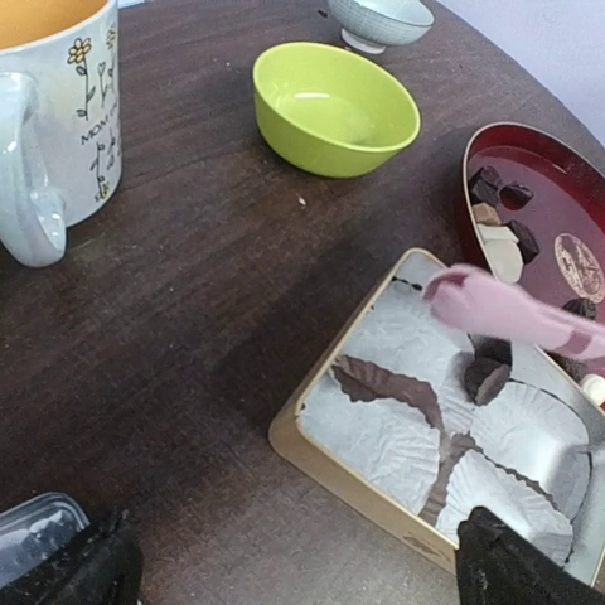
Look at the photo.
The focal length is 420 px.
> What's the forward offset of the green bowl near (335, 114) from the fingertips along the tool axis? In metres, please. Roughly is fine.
0.26m in the pointing direction.
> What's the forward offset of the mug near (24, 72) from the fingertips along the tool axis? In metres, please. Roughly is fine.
0.07m in the pointing direction.
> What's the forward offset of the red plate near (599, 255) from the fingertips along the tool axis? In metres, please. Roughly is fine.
0.28m in the pointing direction.
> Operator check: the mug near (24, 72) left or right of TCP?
Pretty sure it's left.
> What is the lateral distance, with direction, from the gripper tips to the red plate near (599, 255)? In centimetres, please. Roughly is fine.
Best guess: 30cm right.
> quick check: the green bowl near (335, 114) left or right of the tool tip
The green bowl near (335, 114)? right.
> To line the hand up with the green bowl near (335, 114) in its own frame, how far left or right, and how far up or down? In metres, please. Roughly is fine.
It's 0.03m right and 0.10m up in the gripper's frame.
